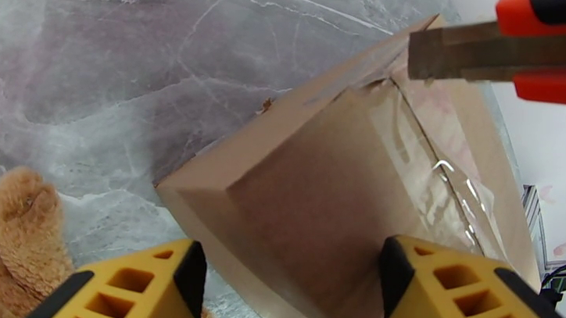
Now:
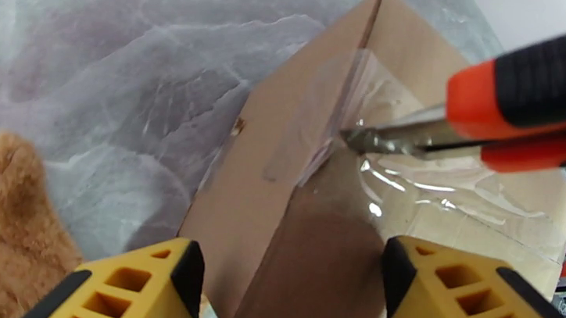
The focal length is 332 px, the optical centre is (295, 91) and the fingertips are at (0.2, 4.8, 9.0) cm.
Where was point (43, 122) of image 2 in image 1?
[59, 151]
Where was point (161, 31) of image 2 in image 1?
[198, 82]
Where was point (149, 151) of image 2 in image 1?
[168, 205]
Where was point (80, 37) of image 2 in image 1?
[112, 68]
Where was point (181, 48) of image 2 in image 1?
[216, 105]
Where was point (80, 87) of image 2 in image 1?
[104, 123]
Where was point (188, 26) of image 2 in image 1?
[226, 82]
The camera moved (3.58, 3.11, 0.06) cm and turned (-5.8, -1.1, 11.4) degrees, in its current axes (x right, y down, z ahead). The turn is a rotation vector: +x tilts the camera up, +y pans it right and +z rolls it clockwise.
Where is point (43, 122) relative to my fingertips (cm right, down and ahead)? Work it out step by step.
In image 1: (59, 151)
Lens distortion: too large to triangulate
Estimated depth ≈ 18.5 cm
Right of the camera ≈ -18.6 cm
Down from the camera ≈ 2.3 cm
From the fingertips = (right, down, depth) − fingertips = (-18.6, 2.3, 18.5) − (0.2, 4.8, 9.0) = (-18.8, -2.5, 9.5) cm
Between the fingers? no
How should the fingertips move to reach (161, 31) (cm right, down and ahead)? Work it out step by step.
In image 1: (198, 82)
Lens distortion: too large to triangulate
Estimated depth ≈ 24.7 cm
Right of the camera ≈ -10.8 cm
Down from the camera ≈ -4.8 cm
From the fingertips = (right, down, depth) − fingertips = (-10.8, -4.8, 24.7) − (0.2, 4.8, 9.0) = (-11.0, -9.6, 15.7) cm
Between the fingers? no
